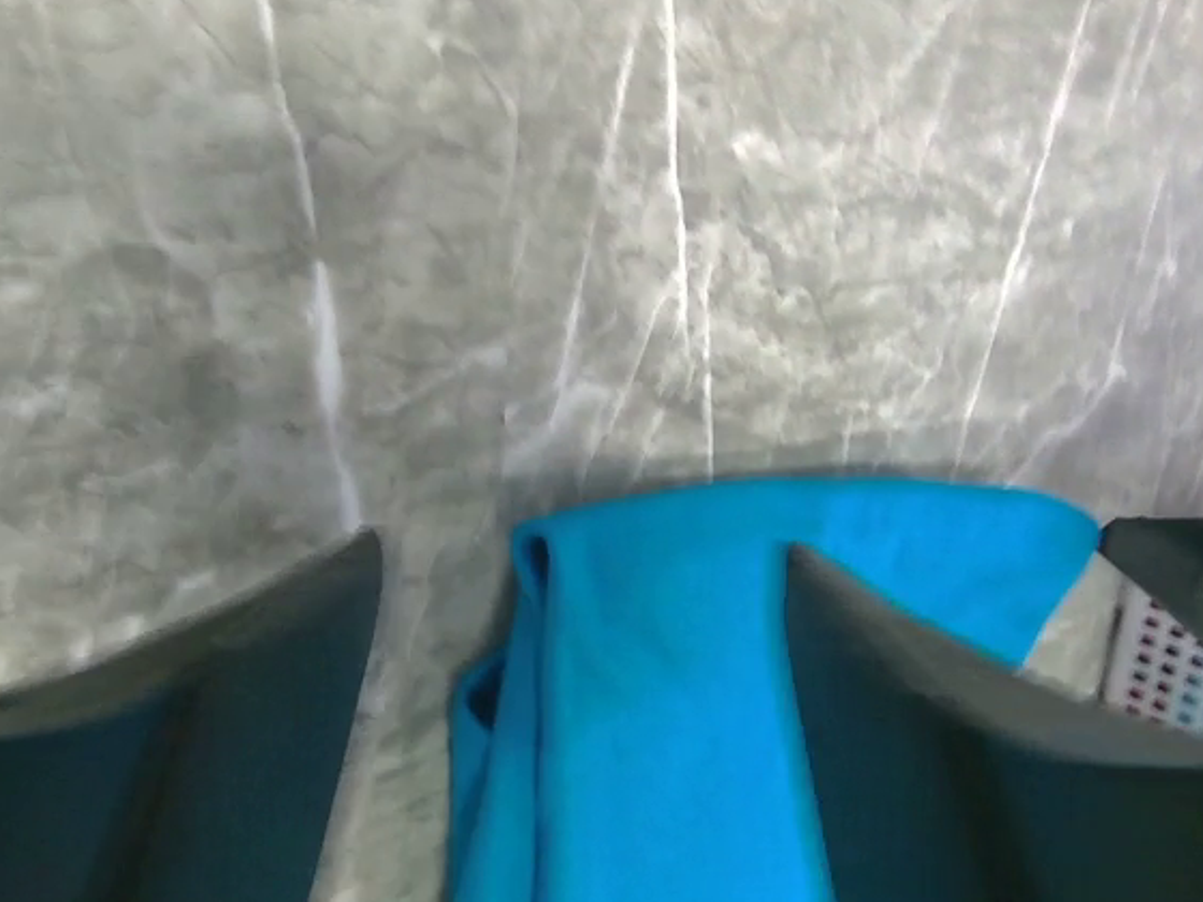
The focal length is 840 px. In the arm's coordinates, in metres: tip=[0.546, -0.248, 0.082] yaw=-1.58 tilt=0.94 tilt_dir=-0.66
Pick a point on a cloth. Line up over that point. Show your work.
Cloth: at (632, 815)
Spot straight below the gripper: (426, 494)
Gap right in the picture: about 0.043 m
Gap up in the picture: about -0.088 m
Picture right, in the arm's axes = (cos(yaw), sin(yaw)) = (cos(-1.58), sin(-1.58)) = (-0.009, -1.000)
Picture up, in the arm's axes = (-sin(yaw), cos(yaw)) = (1.000, -0.009)
Move = gap right * picture right + gap up * picture up = 0.043 * (-0.009, -1.000) + (-0.088) * (1.000, -0.009) = (-0.088, -0.042) m
Goal = tip + move = (0.546, -0.248) + (-0.088, -0.042) = (0.458, -0.290) m
Length of the move = sqrt((-0.088)^2 + (-0.042)^2) = 0.098 m
Lined up to begin with (within 0.02 m)? 0.098 >= 0.02, so no
